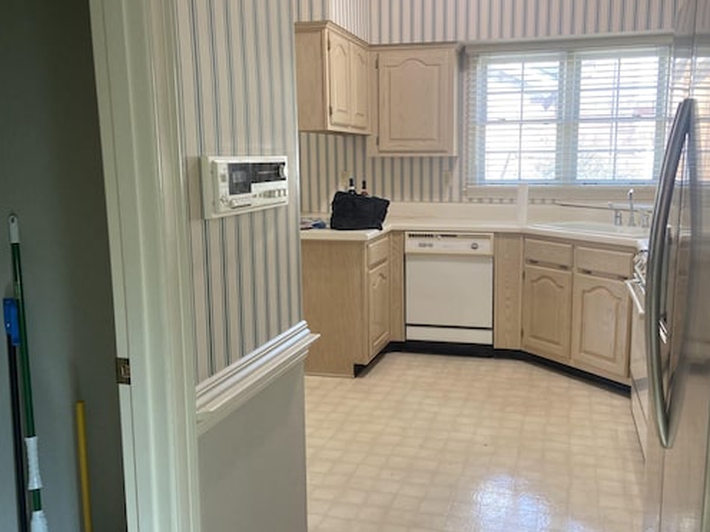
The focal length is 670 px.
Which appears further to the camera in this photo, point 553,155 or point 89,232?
point 553,155

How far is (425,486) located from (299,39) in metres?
2.64

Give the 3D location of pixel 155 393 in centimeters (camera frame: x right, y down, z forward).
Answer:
(-40, 26, 135)

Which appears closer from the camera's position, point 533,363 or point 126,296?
point 126,296

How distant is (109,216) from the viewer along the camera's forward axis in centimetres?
132

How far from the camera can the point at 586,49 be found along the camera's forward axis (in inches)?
176

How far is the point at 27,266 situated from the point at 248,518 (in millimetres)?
965

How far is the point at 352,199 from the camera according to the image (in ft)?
13.6

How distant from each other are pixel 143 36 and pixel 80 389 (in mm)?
1162

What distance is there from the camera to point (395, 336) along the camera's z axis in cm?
455

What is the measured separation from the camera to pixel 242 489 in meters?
1.67

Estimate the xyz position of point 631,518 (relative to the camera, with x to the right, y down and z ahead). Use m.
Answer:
(1.02, 0.93, 2.43)

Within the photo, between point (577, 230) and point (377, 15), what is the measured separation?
6.85 feet

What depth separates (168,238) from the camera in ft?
4.30

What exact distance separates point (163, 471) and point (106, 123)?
2.31 feet

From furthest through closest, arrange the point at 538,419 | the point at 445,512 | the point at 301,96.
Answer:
the point at 301,96
the point at 538,419
the point at 445,512

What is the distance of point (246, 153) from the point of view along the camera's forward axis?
1623 mm

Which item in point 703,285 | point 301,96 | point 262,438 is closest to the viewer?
point 703,285

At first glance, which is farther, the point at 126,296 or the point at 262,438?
the point at 262,438

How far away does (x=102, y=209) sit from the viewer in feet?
6.21

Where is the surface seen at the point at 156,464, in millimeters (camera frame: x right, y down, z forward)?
(-404, 405, 1380)

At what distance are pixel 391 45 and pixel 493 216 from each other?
1.39 m

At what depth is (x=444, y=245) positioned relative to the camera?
4321mm
